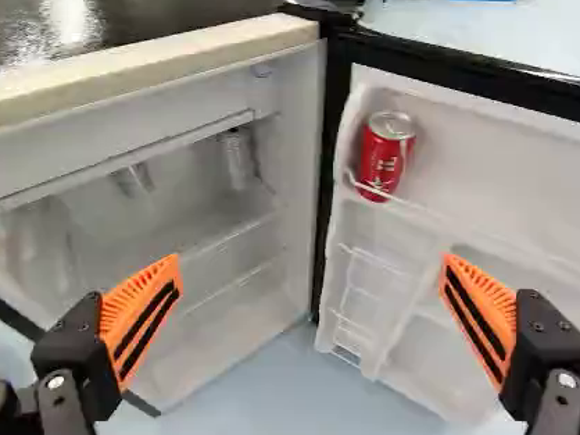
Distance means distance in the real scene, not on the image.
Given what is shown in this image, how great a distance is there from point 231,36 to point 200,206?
525mm

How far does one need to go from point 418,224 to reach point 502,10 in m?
3.161

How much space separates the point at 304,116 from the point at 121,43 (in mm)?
244

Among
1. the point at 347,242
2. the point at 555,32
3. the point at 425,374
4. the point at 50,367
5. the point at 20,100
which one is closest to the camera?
the point at 50,367

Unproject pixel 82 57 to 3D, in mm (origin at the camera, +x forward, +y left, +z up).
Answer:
(296, 186, 144)

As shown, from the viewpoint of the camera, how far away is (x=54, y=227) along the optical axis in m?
0.585

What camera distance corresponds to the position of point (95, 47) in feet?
1.015

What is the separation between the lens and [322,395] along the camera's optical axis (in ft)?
2.733

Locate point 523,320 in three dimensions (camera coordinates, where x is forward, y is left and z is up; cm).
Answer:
(12.2, -8.7, -3.8)

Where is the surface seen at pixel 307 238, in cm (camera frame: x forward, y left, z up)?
(68.6, -3.7, -4.1)

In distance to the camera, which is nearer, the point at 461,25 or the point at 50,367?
the point at 50,367

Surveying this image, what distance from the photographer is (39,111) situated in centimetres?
27.6

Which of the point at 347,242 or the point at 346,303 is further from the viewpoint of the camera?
the point at 346,303

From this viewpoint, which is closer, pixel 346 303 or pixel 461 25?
pixel 346 303

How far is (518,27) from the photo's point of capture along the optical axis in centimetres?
228.1

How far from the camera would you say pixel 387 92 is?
0.350 m

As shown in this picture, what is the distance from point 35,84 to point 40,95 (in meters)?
0.011

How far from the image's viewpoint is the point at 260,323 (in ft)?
2.996

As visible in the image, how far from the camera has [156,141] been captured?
0.437m

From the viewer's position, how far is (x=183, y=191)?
779mm

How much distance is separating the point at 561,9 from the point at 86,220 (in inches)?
148.02

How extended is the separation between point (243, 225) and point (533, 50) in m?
2.469

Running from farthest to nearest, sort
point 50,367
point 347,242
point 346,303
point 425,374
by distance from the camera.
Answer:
point 425,374, point 346,303, point 347,242, point 50,367
